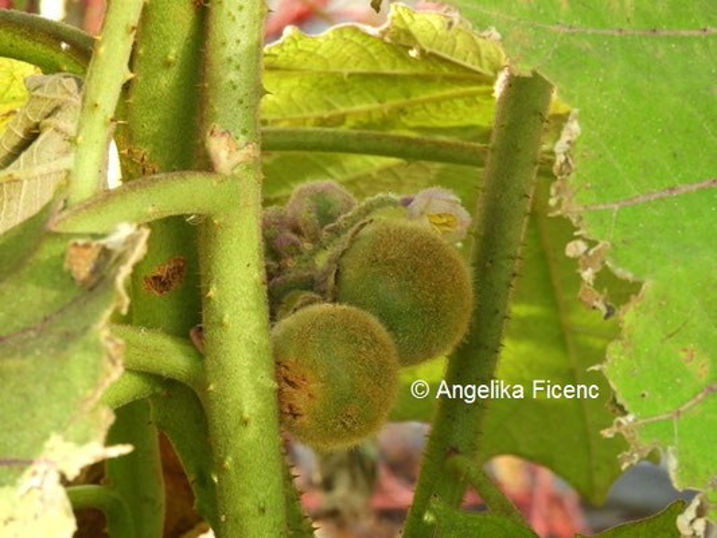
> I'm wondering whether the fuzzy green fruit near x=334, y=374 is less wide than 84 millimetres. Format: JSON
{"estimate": true}
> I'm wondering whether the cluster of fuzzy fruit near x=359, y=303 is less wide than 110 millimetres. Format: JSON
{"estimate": true}
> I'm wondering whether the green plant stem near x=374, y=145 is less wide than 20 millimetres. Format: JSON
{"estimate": true}
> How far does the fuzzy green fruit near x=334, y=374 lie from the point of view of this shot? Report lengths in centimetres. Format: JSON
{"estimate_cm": 48.3}
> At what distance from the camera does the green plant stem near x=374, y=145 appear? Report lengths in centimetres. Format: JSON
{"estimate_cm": 61.5}
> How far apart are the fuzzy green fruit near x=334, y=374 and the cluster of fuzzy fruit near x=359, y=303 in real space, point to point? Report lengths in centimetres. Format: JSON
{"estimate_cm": 4.3}
